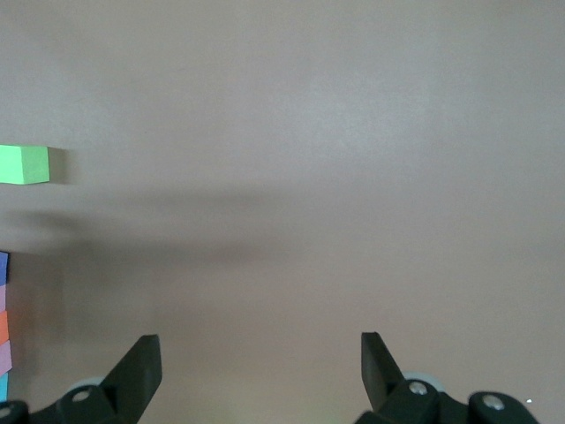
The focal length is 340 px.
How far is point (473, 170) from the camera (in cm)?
57.6
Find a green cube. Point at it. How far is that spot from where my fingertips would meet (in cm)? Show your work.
Where the fingertips would meet: pixel (262, 337), depth ≈ 16.4 cm
Green cube: pixel (24, 163), depth ≈ 52.4 cm
Forward = object depth − fingertip depth = 52.4 − 16.4 = 36.0 cm
Right of the fingertips ≈ -39.3 cm
Down from the fingertips ≈ -13.7 cm
Straight-line distance = √(forward² + right² + down²) = √(36.0² + (-39.3)² + (-13.7)²) = 55.0 cm
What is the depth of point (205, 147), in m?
0.579
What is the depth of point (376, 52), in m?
0.547
